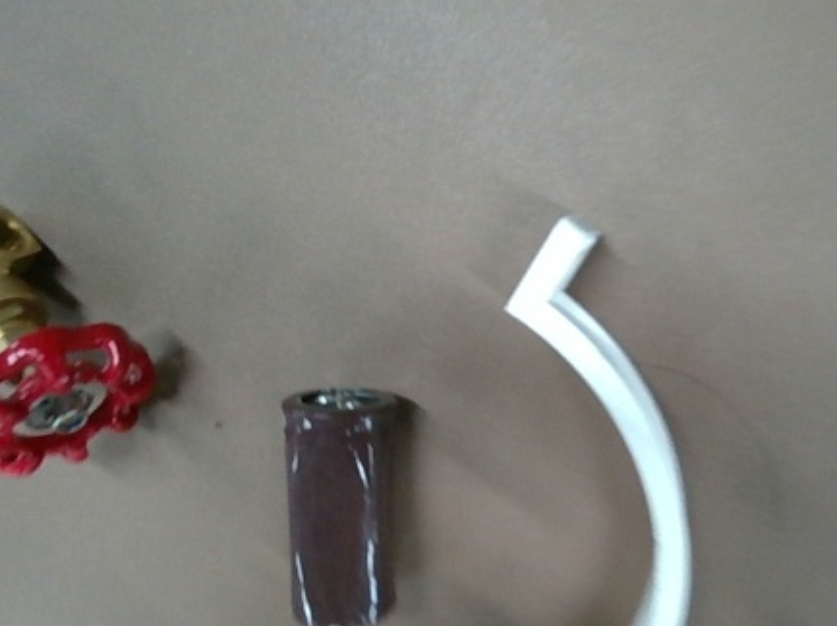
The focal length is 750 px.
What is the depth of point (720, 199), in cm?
18.6
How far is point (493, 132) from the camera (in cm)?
19.1
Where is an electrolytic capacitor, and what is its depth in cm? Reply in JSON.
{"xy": [341, 511], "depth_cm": 19.6}
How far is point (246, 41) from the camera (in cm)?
19.6
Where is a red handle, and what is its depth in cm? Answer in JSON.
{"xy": [20, 354], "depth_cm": 17.9}
